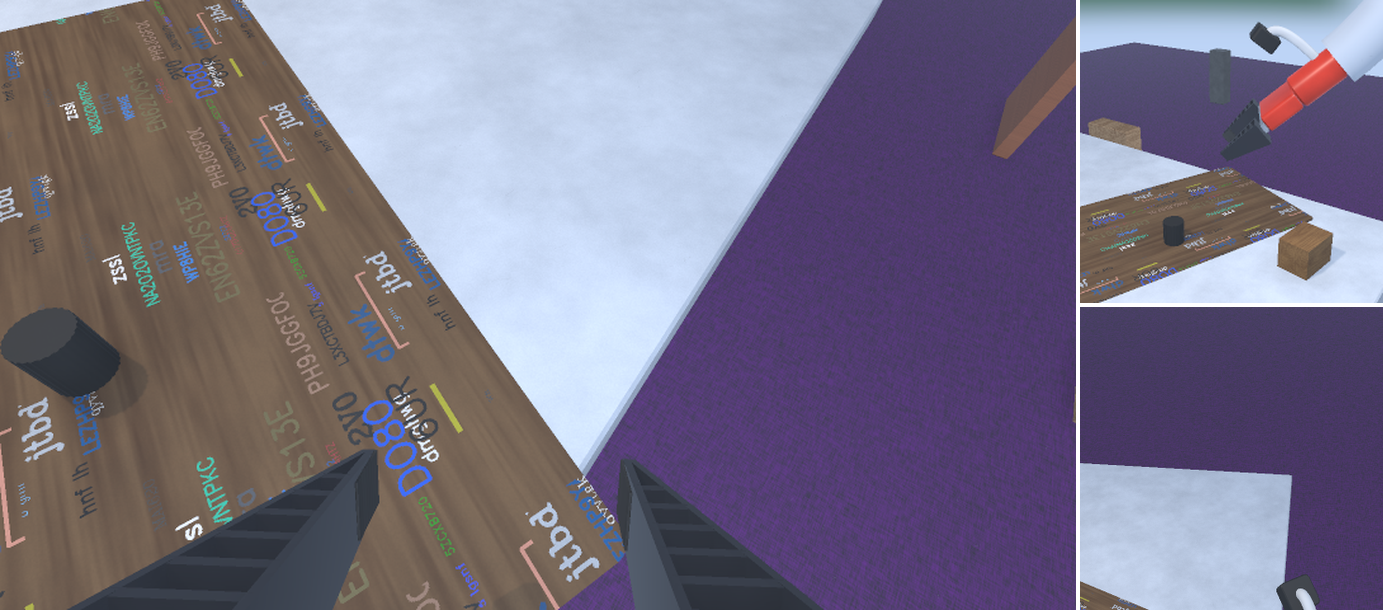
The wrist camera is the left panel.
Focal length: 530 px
In this camera frame, the fingers aim at the cap once they move up.
To line up with the cap, the gripper must shift left.
The estimated depth of the cap from the camera is 20.6 centimetres.
